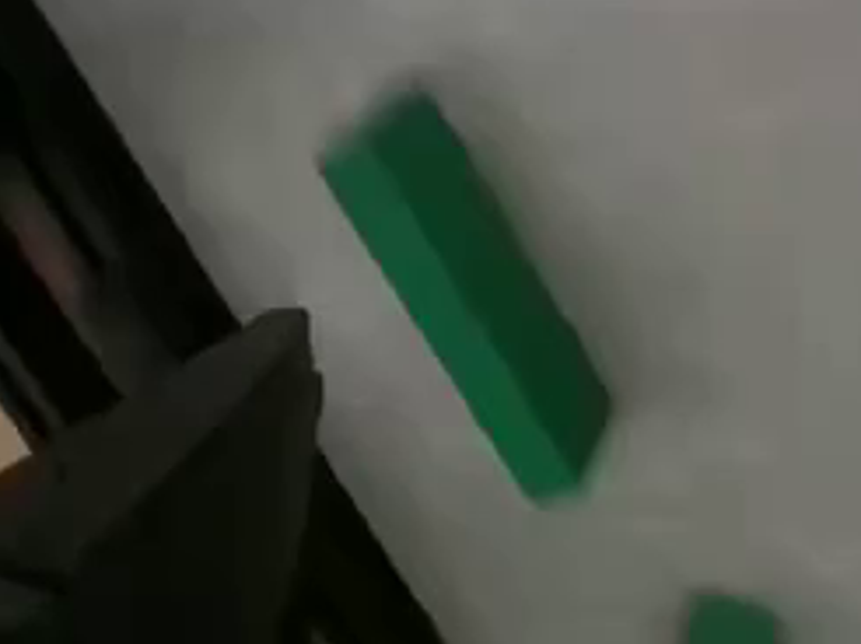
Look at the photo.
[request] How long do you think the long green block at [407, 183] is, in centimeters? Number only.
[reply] 9.0
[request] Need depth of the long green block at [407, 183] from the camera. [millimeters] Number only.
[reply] 231
